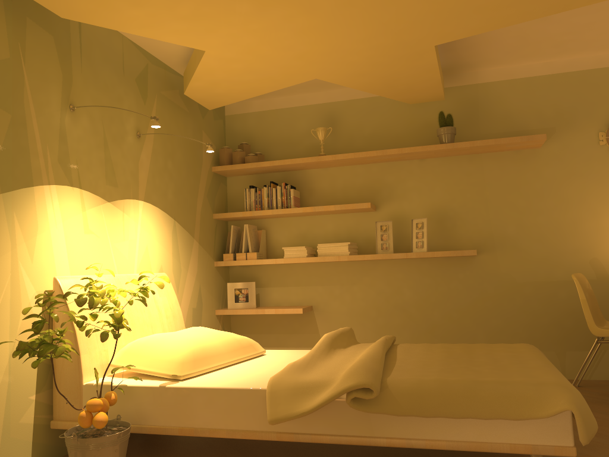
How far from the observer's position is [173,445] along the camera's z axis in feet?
8.92

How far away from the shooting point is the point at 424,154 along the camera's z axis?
13.4ft

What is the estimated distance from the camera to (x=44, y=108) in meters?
2.64

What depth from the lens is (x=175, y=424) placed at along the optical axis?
2.34 m

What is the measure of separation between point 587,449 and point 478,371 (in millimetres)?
747

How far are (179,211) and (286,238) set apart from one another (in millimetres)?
1039

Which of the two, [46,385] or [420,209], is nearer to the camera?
[46,385]

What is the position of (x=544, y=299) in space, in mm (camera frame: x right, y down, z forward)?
(1800, 529, 3957)

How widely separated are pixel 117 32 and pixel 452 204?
2713 millimetres

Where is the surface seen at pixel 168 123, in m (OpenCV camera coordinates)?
(-0.98, -0.76, 3.81)

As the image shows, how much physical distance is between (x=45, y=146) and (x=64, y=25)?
702mm

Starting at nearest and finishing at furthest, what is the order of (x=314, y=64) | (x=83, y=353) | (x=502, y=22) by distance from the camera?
(x=83, y=353) → (x=502, y=22) → (x=314, y=64)

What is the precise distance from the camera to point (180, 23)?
269cm

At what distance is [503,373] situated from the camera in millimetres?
2146

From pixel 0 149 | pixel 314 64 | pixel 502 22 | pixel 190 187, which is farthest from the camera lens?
pixel 190 187

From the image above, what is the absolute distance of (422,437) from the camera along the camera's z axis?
6.71 feet

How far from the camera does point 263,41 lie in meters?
2.94

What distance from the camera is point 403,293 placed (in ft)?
13.9

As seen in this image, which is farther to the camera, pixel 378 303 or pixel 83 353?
pixel 378 303

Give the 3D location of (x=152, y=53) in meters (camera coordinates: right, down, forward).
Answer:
(-1.05, -1.20, 3.63)

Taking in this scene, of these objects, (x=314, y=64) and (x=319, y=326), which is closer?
(x=314, y=64)

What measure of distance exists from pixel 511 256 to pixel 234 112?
8.72 ft

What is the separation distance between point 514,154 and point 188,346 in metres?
2.88
